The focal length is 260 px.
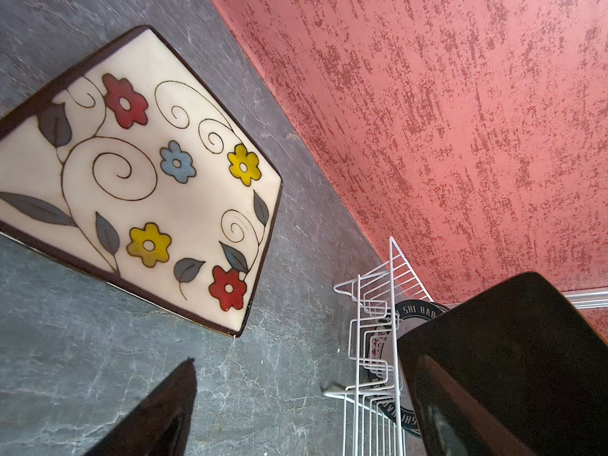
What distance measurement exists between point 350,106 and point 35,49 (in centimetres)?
38.4

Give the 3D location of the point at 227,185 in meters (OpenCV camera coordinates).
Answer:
(-0.087, -0.045, 0.292)

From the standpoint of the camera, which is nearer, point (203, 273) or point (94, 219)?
point (94, 219)

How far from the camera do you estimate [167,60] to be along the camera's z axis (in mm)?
258

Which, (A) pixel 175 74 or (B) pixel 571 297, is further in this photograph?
(B) pixel 571 297

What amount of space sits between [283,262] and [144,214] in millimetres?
183

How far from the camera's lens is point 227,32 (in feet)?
1.215

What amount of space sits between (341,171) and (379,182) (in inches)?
3.23

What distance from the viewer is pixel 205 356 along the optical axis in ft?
0.766

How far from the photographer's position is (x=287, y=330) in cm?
32.8

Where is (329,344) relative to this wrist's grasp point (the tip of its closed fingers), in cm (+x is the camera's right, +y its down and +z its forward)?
(3.9, 11.7, 29.9)

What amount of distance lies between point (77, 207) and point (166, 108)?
0.405ft

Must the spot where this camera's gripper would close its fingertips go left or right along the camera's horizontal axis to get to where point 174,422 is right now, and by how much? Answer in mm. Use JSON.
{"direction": "left", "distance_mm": 41}

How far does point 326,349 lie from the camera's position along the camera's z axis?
1.260ft

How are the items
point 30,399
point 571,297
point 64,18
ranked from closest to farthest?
point 30,399 < point 64,18 < point 571,297

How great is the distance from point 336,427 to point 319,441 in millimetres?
43

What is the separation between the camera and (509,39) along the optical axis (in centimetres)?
33.4

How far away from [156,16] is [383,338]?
0.548 m

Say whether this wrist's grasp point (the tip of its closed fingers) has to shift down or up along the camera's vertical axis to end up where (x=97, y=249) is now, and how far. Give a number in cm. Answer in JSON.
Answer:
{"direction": "up", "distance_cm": 3.7}

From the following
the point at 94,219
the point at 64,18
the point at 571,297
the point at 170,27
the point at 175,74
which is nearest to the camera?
the point at 94,219

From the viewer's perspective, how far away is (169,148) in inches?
9.65

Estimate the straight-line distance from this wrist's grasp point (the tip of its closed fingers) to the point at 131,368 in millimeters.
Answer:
162

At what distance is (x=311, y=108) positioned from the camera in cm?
46.2

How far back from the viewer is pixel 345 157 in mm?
518

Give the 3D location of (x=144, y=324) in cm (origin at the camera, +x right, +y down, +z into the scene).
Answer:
(-12.4, 7.0, 20.1)

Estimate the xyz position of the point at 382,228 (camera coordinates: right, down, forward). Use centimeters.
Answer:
(19.5, 0.1, 63.9)

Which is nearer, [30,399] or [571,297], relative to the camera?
[30,399]
